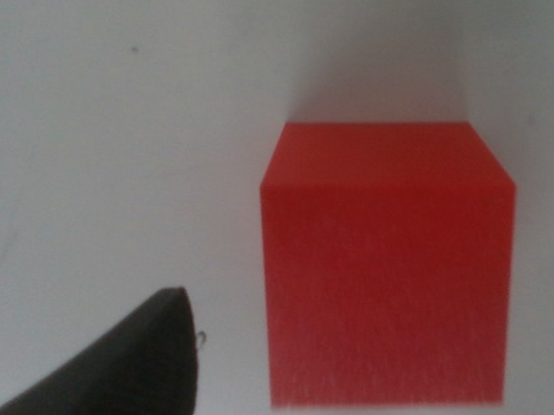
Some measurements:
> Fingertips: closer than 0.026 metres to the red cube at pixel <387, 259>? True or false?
true
